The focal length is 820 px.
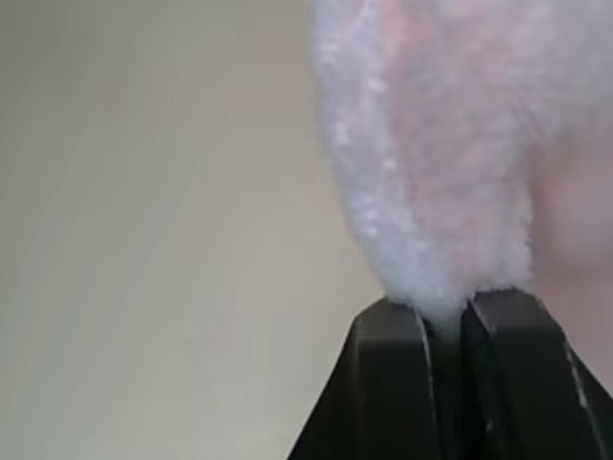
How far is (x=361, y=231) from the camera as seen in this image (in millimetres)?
91

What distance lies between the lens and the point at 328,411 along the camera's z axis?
0.242 feet

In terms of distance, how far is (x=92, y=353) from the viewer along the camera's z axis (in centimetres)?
13.6

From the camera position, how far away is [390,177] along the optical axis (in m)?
0.089

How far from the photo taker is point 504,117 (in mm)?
95

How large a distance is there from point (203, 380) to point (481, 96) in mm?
67

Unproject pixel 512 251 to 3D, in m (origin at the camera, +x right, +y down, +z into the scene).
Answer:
(0.023, 0.002, 0.090)

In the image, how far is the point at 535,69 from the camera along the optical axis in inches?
3.85

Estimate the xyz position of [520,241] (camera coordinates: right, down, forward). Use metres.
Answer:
(0.024, 0.001, 0.091)

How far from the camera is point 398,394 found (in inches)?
2.76

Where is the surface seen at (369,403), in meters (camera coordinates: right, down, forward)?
(0.006, 0.015, 0.069)

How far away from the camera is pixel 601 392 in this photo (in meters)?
0.071

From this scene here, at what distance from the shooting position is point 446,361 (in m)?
0.080

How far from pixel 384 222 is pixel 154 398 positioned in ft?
0.205

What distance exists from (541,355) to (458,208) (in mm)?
22
